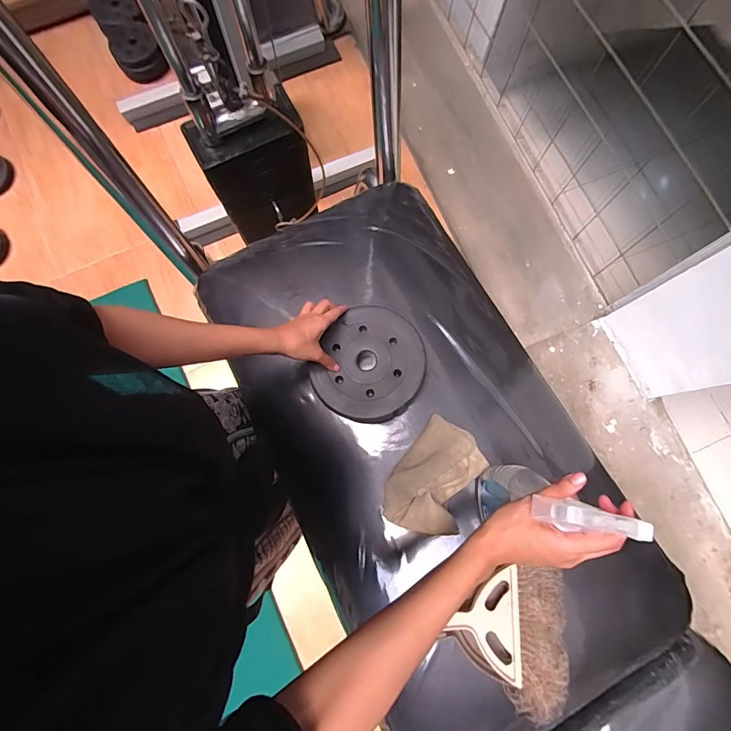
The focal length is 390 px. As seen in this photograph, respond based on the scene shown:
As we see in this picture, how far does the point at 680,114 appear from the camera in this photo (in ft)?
5.55

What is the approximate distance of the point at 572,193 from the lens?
1736 millimetres

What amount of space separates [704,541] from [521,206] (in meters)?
1.14

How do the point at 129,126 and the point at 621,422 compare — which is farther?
the point at 129,126

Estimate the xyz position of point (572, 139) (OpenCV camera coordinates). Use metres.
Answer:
(0.922, -1.009, 1.731)

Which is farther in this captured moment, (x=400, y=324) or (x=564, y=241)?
(x=564, y=241)

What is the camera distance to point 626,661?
1.732 feet

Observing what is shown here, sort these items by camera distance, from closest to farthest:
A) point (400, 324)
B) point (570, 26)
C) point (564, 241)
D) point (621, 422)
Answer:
point (400, 324) → point (621, 422) → point (564, 241) → point (570, 26)

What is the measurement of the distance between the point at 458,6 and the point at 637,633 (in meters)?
1.82

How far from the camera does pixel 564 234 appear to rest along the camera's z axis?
4.273 ft

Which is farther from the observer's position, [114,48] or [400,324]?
[114,48]

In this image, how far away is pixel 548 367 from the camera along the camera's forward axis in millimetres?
1177

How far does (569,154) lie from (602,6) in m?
0.52

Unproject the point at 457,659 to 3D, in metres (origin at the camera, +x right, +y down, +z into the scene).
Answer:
(0.119, 0.382, 0.504)

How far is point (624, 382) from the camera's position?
1.18 meters

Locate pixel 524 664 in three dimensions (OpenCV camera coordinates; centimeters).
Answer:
(18.8, 35.4, 46.0)

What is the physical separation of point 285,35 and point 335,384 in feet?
4.86

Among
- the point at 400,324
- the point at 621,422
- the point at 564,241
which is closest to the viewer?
the point at 400,324

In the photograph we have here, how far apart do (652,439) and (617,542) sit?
1.03 meters

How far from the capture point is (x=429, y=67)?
4.431 feet

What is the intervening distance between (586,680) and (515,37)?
1698 mm

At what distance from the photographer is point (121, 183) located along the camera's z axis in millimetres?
592

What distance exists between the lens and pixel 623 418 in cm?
116.0
